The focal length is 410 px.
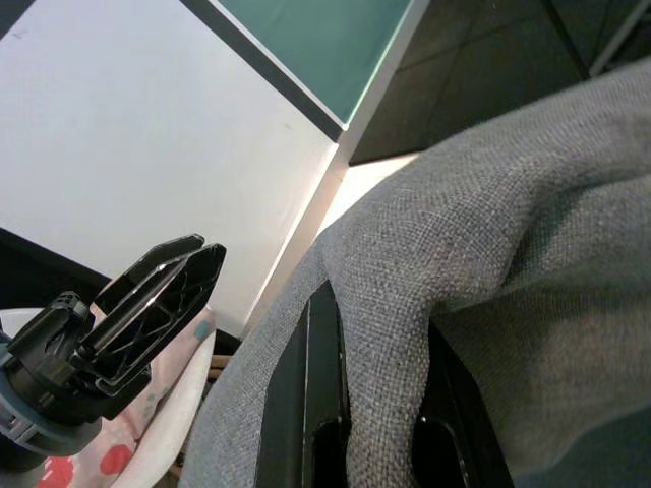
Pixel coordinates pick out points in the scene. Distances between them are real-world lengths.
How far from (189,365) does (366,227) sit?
81.5cm

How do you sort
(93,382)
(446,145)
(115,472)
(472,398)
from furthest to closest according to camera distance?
(115,472), (93,382), (446,145), (472,398)

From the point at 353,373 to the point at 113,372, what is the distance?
0.164 metres

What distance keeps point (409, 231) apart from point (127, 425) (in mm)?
821

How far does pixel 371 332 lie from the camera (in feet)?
0.230

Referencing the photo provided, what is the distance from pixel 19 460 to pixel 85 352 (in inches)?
2.74

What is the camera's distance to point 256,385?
11.7 cm

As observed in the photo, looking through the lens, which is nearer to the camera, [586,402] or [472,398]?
[472,398]

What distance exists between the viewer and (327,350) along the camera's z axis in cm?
7.4

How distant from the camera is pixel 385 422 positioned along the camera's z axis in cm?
6.3

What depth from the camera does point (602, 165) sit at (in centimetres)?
8.3

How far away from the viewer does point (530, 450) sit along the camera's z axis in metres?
0.114

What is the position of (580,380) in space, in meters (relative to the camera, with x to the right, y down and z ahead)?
(0.066, 0.037, 0.107)

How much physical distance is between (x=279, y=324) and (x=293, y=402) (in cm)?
6.4

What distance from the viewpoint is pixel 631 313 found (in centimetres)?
10.2

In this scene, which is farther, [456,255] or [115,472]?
[115,472]

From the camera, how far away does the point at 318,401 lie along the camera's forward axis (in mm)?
66

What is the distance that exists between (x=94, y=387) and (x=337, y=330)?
16.6 centimetres

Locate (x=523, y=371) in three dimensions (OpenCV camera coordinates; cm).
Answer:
(5.1, 3.4, 10.7)

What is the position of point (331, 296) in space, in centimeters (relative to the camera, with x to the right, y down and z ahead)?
(0.1, 1.2, 8.8)

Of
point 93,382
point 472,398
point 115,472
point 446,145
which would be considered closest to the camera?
point 472,398

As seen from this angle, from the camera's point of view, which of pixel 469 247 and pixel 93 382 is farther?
pixel 93 382

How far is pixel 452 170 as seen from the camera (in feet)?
0.289
